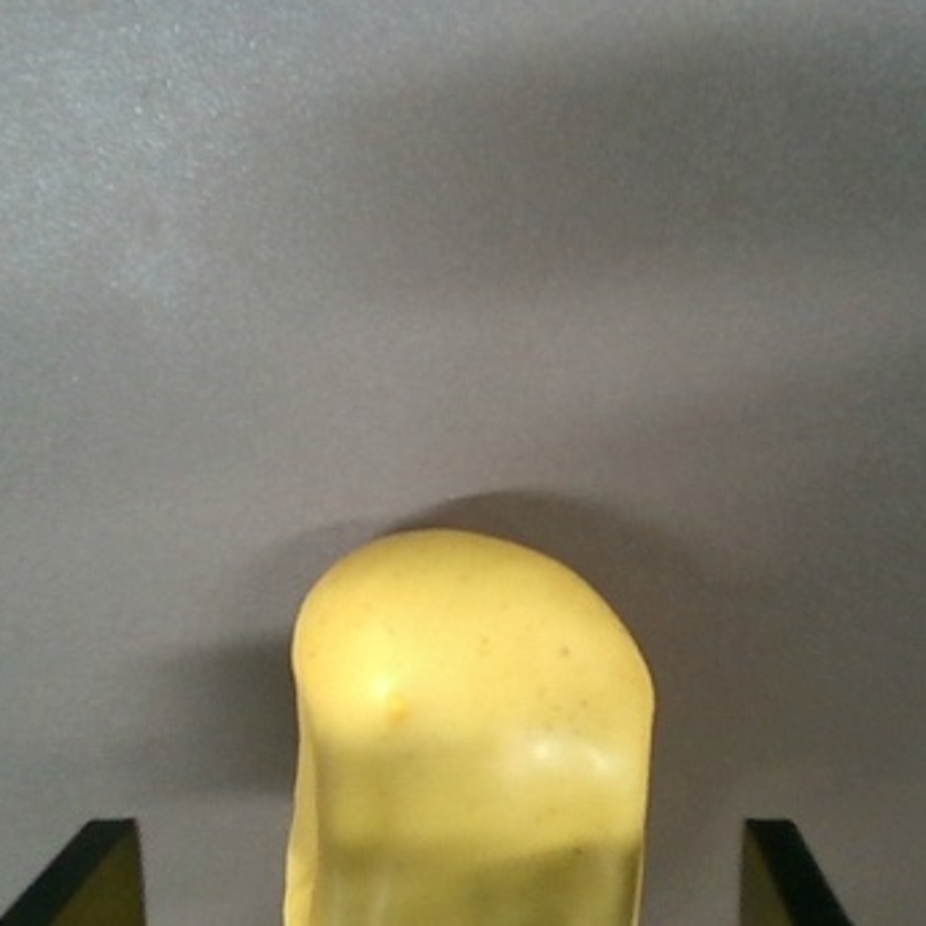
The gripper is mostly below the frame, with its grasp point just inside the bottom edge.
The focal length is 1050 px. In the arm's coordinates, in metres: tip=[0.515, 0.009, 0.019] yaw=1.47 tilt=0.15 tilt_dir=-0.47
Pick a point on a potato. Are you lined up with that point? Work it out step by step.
Potato: at (469, 781)
Spot straight below the gripper: (443, 890)
Offset right in the image ≈ 0.006 m
Offset up in the image ≈ 0.027 m
Image right, in the arm's axes = (cos(yaw), sin(yaw)) = (cos(1.47), sin(1.47)) = (0.101, 0.995)
Image up, in the arm's axes = (-sin(yaw), cos(yaw)) = (-0.995, 0.101)
Move = offset right × image right + offset up × image up = 0.006 × (0.101, 0.995) + 0.027 × (-0.995, 0.101) = (-0.026, 0.009) m
Goal = tip + move = (0.515, 0.009) + (-0.026, 0.009) = (0.489, 0.018) m
Distance to move = √((-0.026)² + 0.009²) = 0.028 m
Lined up (within 0.02 m)? 0.028 ≥ 0.02, so no
